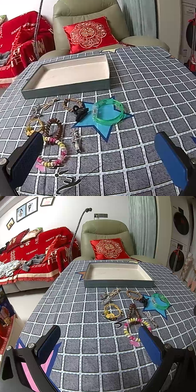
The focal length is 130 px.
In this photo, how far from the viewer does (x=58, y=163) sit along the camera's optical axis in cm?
21.4

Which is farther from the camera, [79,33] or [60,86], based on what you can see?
[79,33]

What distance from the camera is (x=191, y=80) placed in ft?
1.160

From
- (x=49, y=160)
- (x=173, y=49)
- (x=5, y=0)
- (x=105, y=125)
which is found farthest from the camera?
(x=5, y=0)

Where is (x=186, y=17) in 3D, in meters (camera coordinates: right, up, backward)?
(1.093, 0.992, -1.119)

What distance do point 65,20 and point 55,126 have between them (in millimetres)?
1247

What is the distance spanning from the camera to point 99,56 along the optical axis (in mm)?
524

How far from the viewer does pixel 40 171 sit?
0.665 ft

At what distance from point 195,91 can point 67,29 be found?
1.163m

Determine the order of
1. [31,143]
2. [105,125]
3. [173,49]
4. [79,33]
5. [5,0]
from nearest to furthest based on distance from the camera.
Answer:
[31,143]
[105,125]
[79,33]
[173,49]
[5,0]

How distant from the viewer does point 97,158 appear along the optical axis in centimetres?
21.8

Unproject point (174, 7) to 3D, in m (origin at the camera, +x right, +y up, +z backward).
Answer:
(0.723, 0.853, -0.869)

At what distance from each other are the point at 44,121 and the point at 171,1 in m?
1.359

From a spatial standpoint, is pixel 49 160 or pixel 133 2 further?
pixel 133 2

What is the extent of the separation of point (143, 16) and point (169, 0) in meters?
0.325

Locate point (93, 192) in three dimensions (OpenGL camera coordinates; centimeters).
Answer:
(-0.7, -14.9, -16.9)

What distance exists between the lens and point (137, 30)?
121.7cm

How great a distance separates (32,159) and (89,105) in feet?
0.841

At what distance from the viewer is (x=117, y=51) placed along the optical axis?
0.621m

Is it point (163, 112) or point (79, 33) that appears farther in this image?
point (79, 33)

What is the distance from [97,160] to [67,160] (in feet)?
0.184

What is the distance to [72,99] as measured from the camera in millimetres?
359

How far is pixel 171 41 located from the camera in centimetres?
108.4
